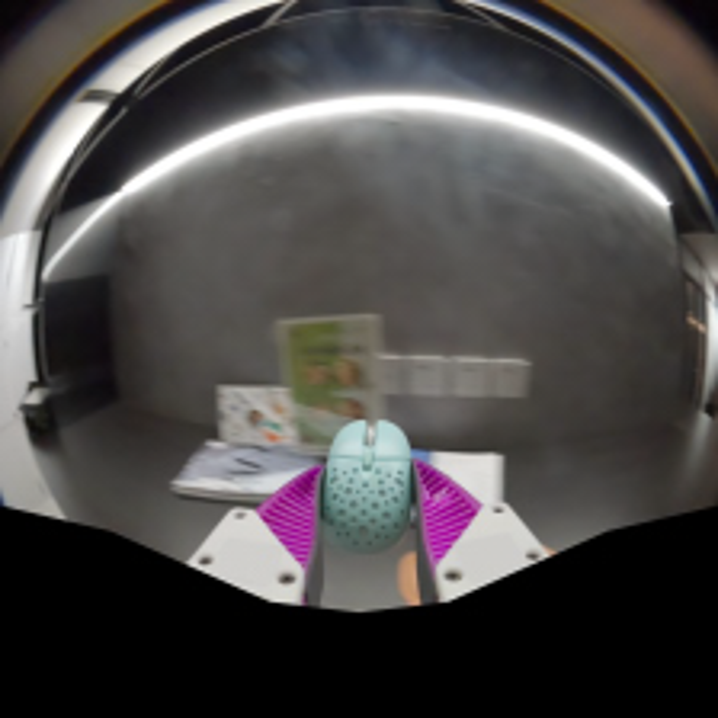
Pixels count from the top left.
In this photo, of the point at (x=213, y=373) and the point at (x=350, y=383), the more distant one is the point at (x=213, y=373).
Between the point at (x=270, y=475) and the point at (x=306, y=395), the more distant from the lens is the point at (x=306, y=395).
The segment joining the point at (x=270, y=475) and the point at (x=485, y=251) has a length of 0.672 metres.
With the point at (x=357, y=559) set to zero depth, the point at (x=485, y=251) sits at 0.232 metres.
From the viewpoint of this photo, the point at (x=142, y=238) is 0.722 metres away.
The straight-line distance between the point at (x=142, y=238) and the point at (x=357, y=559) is 1.156 metres.
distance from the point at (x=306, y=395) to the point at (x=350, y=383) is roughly 0.107 metres
